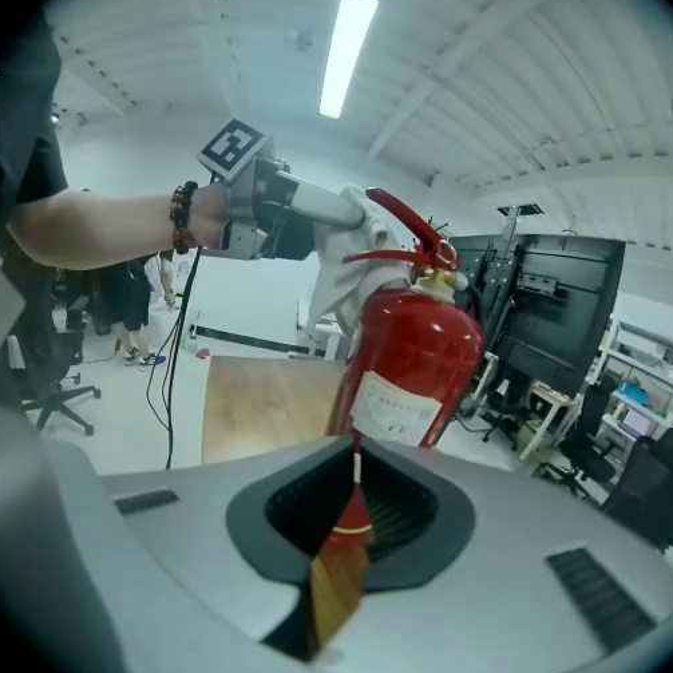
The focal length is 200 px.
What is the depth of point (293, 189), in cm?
17.2
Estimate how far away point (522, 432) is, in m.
1.887
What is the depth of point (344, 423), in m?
0.193
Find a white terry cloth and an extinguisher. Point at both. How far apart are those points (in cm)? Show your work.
White terry cloth: at (341, 288), depth ≈ 20.6 cm
Extinguisher: at (416, 347), depth ≈ 15.3 cm
Offset across the image ≈ 8.5 cm
Depth offset = 20.6 − 15.3 = 5.3 cm
Total distance = √(offset across the image² + depth offset²) = √(8.5² + 5.3²) = 10.0 cm
